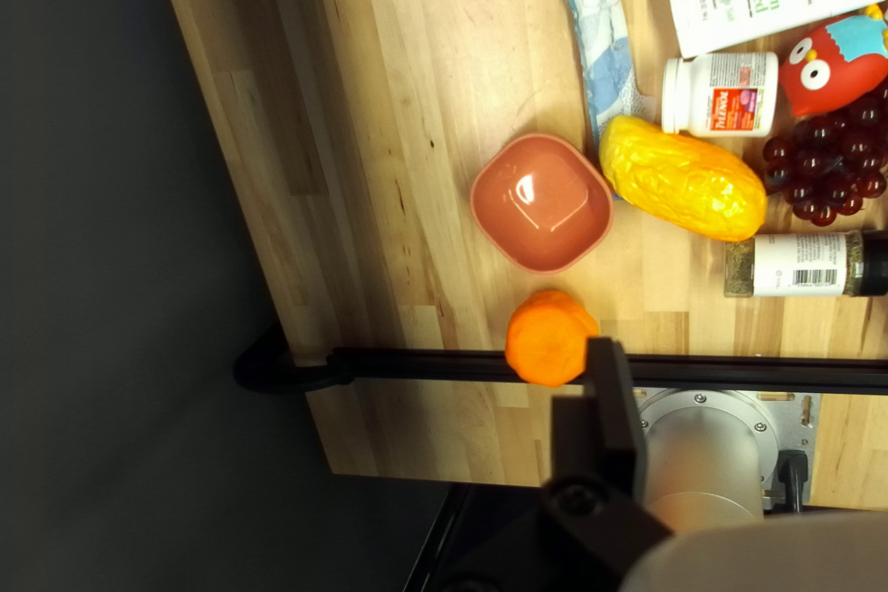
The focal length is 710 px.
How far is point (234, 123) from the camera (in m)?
0.553
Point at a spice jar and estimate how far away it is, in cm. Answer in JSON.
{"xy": [835, 263], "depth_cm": 46.1}
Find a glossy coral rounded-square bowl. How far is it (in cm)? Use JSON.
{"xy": [539, 190], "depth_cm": 51.4}
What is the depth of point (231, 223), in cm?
62.7
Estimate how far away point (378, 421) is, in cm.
69.4
